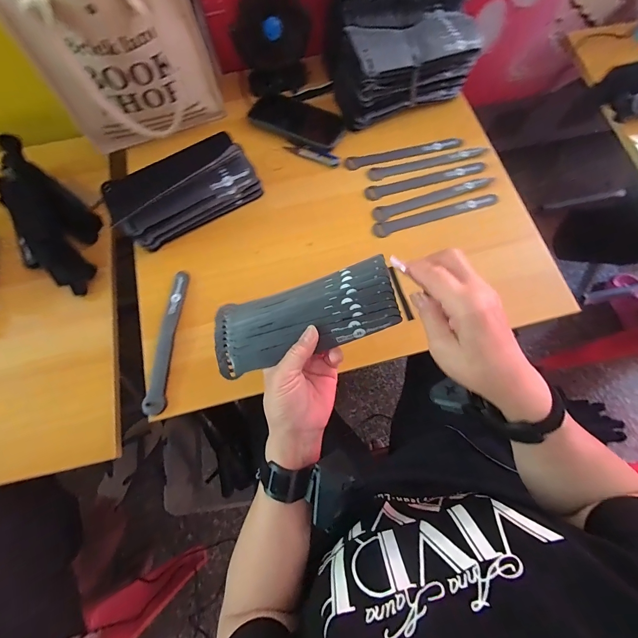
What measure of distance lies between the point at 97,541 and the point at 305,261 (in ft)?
2.639

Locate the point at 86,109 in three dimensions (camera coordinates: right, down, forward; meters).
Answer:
(-0.339, -0.306, 0.481)

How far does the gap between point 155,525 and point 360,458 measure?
658mm

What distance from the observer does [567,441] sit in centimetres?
29.0

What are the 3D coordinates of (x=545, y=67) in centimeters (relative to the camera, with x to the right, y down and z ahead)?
(52.3, -58.1, 75.9)

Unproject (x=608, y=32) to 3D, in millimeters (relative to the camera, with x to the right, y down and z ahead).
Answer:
(573, -566, 650)

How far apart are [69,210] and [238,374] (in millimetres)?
439

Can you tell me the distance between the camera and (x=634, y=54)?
0.635 metres

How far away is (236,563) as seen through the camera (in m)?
0.352

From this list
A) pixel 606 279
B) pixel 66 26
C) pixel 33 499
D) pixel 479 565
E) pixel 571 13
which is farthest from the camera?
pixel 606 279

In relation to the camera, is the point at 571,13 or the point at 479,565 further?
the point at 571,13

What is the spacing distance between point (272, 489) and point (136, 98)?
56.5 cm

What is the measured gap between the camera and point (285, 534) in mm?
332

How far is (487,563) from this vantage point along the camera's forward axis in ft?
0.812

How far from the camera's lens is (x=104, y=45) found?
411 millimetres

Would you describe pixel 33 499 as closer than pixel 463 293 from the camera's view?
No

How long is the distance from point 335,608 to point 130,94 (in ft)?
2.157

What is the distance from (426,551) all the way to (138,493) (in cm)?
85.8

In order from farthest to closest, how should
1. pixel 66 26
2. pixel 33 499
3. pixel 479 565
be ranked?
pixel 33 499, pixel 66 26, pixel 479 565

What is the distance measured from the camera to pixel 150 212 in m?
0.471

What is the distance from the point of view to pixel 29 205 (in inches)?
20.39

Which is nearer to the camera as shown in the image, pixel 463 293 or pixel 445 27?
pixel 463 293

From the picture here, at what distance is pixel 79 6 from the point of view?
1.212 feet
